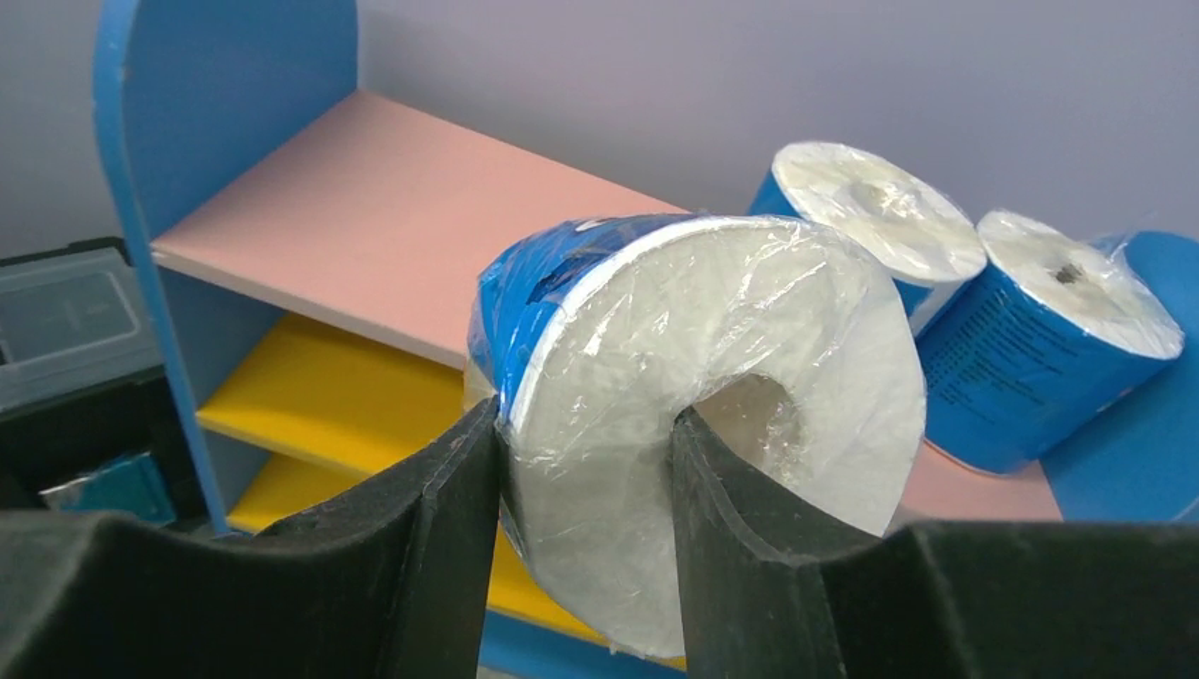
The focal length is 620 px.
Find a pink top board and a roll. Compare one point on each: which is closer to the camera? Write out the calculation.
Pink top board: at (355, 232), depth ~ 32.6 cm
Roll: at (830, 184), depth ~ 29.6 cm
Depths: 29.6 < 32.6
Closer to the camera: roll
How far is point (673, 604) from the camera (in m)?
0.144
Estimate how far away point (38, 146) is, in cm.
48.6
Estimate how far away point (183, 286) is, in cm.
31.1
